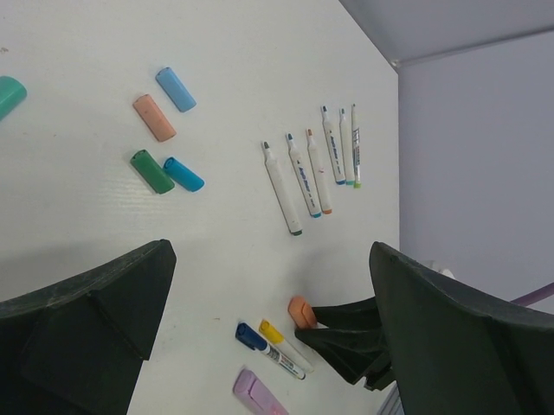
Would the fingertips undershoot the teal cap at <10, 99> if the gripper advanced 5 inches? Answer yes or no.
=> no
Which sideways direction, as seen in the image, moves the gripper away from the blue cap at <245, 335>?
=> right
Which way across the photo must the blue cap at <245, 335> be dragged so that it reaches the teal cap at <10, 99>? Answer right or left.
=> left
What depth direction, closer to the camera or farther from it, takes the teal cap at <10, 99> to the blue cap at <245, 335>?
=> farther
